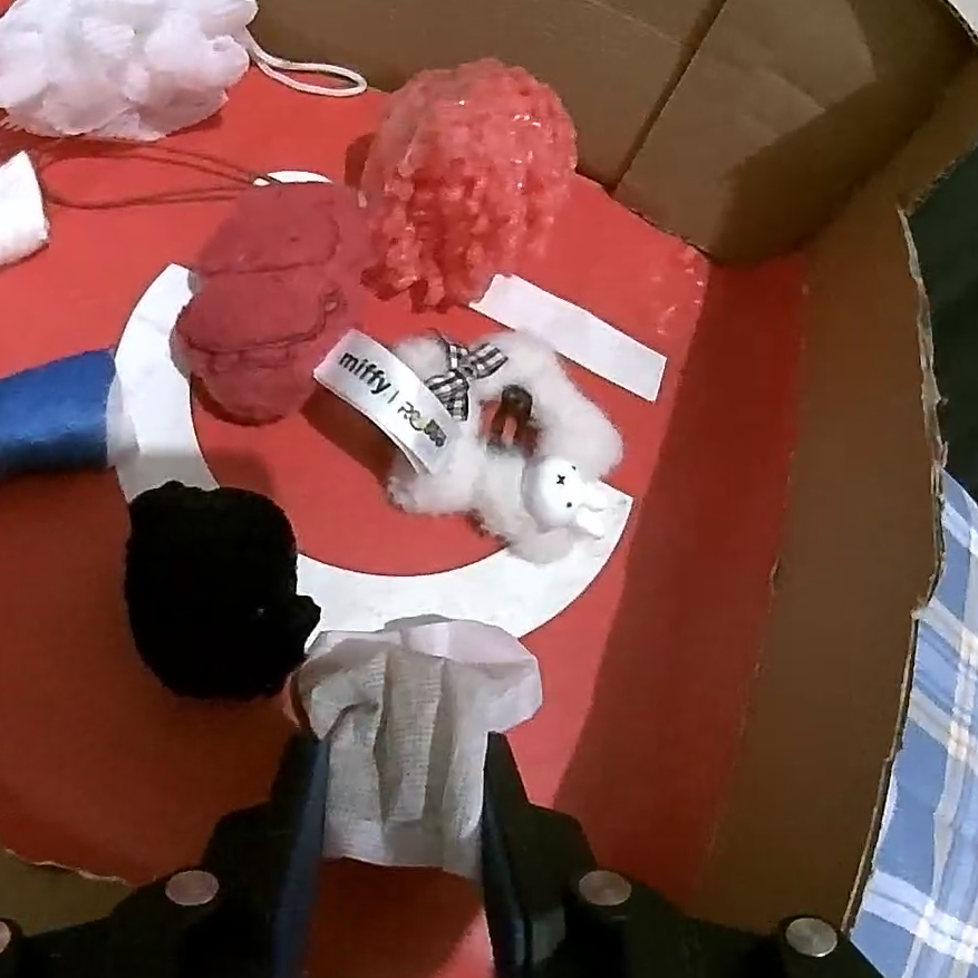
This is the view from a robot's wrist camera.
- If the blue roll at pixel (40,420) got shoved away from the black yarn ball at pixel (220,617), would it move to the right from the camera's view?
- No
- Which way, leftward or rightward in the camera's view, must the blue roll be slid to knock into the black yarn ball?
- Rightward
